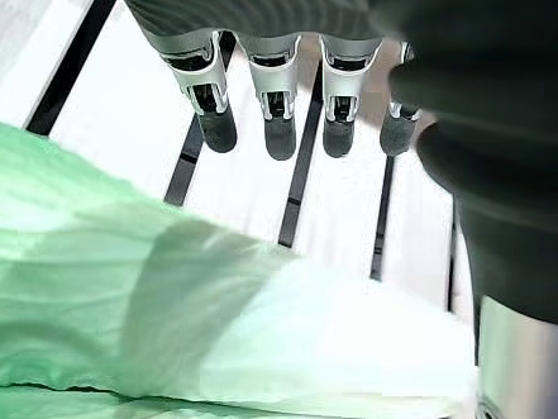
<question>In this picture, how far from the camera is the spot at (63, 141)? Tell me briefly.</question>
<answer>The spot at (63, 141) sits 24.2 cm from the camera.</answer>
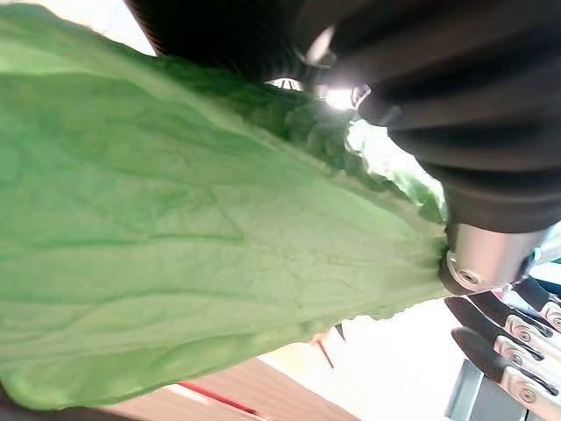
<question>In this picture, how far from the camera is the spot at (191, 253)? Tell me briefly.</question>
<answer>The spot at (191, 253) sits 7.8 cm from the camera.</answer>
